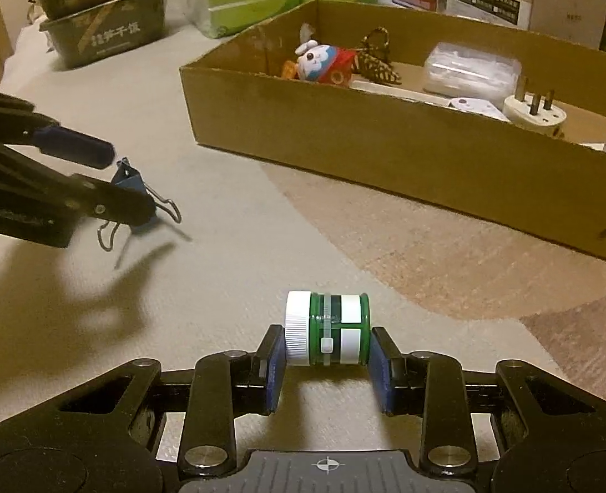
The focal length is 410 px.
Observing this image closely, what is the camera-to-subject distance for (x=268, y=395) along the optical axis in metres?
0.10

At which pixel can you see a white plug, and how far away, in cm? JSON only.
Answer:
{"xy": [533, 114], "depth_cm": 27.3}

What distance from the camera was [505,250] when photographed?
0.691ft

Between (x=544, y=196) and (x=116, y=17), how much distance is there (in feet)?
1.87

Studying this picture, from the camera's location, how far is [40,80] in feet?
1.63

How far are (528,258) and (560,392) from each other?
155mm

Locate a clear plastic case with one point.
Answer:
(473, 70)

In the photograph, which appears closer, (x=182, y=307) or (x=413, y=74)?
(x=182, y=307)

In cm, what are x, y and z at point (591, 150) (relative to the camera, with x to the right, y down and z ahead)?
(13.9, -4.6, 16.2)

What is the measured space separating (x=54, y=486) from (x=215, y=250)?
18.8cm

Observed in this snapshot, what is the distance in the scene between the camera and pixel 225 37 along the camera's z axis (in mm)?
501

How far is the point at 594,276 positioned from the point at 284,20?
1.087 feet

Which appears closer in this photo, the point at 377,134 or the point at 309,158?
the point at 377,134

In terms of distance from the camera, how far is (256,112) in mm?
255

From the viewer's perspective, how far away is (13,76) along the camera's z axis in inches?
21.84

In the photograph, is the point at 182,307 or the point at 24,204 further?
the point at 182,307

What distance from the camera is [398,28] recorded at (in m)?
0.36

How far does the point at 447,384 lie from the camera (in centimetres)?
8.0

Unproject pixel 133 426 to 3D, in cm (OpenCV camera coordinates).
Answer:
(-3.1, 3.3, 6.7)
